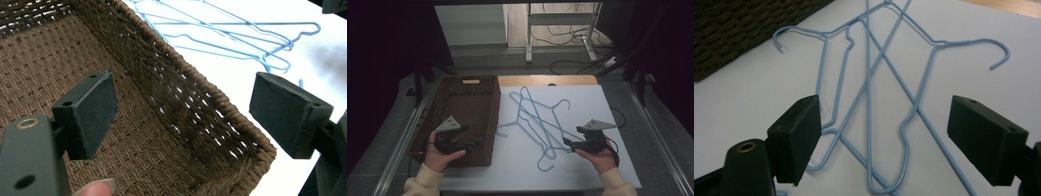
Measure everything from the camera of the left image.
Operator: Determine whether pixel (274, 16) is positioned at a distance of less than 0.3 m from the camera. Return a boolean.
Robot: false
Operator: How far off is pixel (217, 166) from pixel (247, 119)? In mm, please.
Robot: 81 mm
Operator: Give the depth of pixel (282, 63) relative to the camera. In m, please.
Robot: 0.336 m
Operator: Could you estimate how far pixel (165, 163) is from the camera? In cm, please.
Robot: 20.9 cm
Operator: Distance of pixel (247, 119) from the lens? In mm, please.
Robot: 121 mm
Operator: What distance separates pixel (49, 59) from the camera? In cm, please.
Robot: 26.6 cm
